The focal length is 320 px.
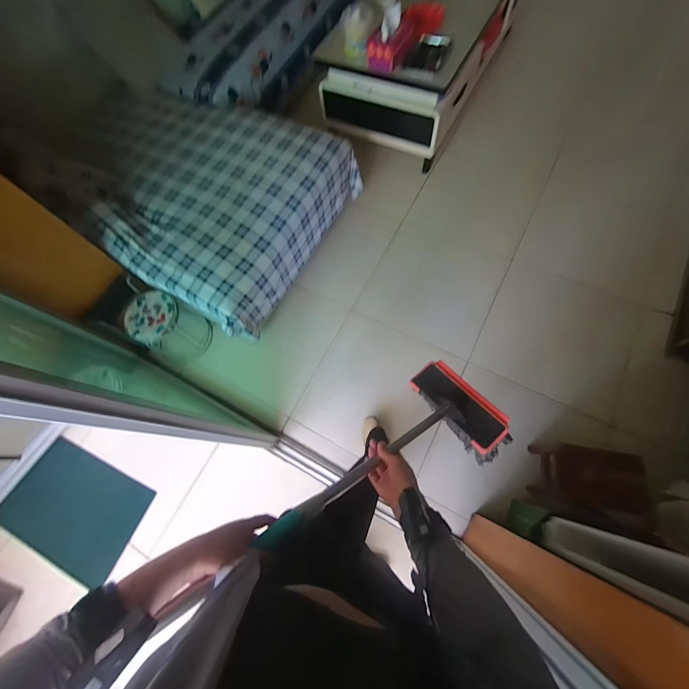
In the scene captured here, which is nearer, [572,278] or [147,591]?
[147,591]

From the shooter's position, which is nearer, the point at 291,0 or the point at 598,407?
the point at 598,407

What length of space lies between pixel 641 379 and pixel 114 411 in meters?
2.23

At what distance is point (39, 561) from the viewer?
1.32 metres

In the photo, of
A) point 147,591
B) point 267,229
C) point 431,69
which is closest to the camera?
point 147,591

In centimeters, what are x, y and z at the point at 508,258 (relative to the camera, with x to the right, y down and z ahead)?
(91.7, -47.9, 179.2)

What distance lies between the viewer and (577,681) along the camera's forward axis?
45.9 cm

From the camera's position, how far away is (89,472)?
1.41 meters

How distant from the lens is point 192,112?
161.3 cm

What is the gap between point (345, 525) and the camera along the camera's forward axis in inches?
31.37

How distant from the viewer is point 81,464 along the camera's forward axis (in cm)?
142.5

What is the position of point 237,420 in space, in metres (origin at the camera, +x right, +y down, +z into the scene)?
(-0.564, 0.399, 1.680)

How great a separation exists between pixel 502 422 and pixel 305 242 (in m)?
1.12

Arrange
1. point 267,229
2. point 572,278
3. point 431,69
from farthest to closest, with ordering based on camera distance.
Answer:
point 572,278, point 431,69, point 267,229

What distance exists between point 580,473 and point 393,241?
1326 mm

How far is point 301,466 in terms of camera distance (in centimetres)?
141.1

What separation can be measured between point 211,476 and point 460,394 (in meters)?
1.21

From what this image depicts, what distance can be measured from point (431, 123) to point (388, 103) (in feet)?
0.96

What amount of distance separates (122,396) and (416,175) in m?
1.93

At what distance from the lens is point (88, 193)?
1.34m

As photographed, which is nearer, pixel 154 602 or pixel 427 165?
pixel 154 602

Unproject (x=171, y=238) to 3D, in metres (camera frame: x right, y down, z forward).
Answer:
(-0.701, -0.427, 1.294)

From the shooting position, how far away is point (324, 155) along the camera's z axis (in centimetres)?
143.7
